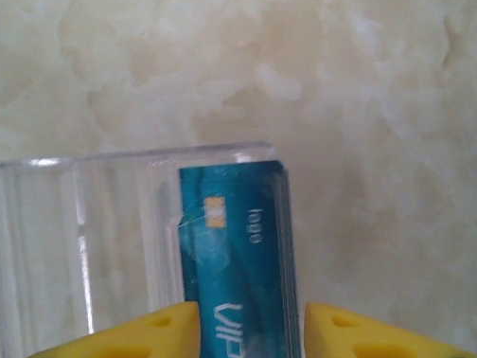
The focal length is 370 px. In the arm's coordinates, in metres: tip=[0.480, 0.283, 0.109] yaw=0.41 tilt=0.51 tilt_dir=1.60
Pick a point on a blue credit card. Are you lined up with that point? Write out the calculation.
Blue credit card: pixel (235, 226)
Going straight down, the gripper lands at: (231, 285)
Error right in the picture ≈ 0.001 m
Error up in the picture ≈ 0.020 m
Picture right, in the arm's axes = (cos(yaw), sin(yaw)) = (cos(0.41), sin(0.41)) = (0.917, 0.399)
Picture up, in the arm's axes = (-sin(yaw), cos(yaw)) = (-0.399, 0.917)
Move = error right * picture right + error up * picture up = 0.001 * (0.917, 0.399) + 0.020 * (-0.399, 0.917) = (-0.007, 0.019) m
Goal = tip + move = (0.480, 0.283) + (-0.007, 0.019) = (0.473, 0.302) m
Length of the move = sqrt((-0.007)^2 + 0.019^2) = 0.02025 m
Lined up (within 0.02 m)? 0.02025 >= 0.02, so no
